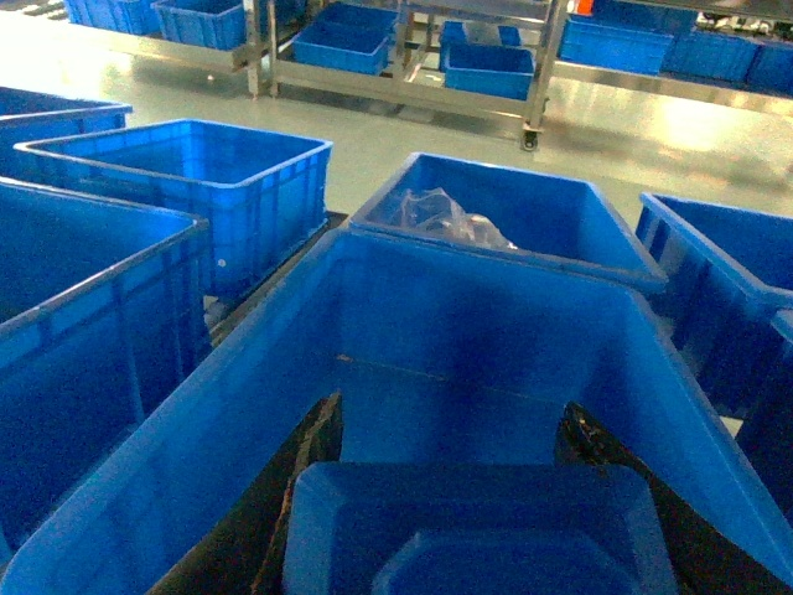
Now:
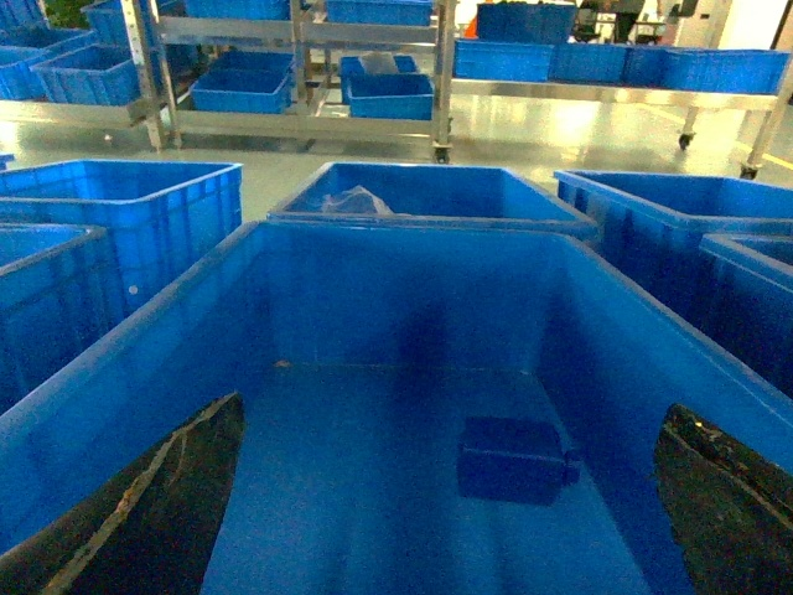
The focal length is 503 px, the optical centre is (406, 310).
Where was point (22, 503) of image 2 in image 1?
[142, 504]
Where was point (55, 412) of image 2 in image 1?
[169, 433]
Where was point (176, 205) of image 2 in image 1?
[269, 186]
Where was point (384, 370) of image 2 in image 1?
[435, 380]
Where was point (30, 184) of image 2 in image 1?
[144, 141]
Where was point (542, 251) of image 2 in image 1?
[605, 300]
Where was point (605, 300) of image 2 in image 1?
[654, 373]
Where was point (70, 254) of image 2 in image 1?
[178, 245]
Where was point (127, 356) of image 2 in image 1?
[223, 378]
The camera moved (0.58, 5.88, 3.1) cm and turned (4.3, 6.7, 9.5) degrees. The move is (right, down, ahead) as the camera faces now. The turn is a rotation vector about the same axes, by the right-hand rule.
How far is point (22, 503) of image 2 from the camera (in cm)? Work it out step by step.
Same point in image 1: (142, 504)
Lens distortion: small
With the camera's turn undone = (142, 504) rotated by (-4.3, -6.7, -9.5) degrees = (94, 616)
Shift in y = 616 − 503 = 113 px
Pixels from centre = 616 − 310 = 306 px
Depth = (focal length × move down − pixels from centre × move ahead) ÷ shift = (503 × 5.88 − 306 × 3.1) ÷ 113 = (2957.64 − 948.6) ÷ 113 = 2009.04 ÷ 113 = 17.8 cm
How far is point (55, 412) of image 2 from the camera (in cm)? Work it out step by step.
Same point in image 1: (169, 433)
Lens distortion: small
With the camera's turn undone = (169, 433) rotated by (-4.3, -6.7, -9.5) degrees = (115, 529)
Shift in y = 529 − 412 = 117 px
Pixels from centre = 529 − 310 = 219 px
Depth = (focal length × move down − pixels from centre × move ahead) ÷ shift = (503 × 5.88 − 219 × 3.1) ÷ 117 = (2957.64 − 678.9) ÷ 117 = 2278.74 ÷ 117 = 19.5 cm
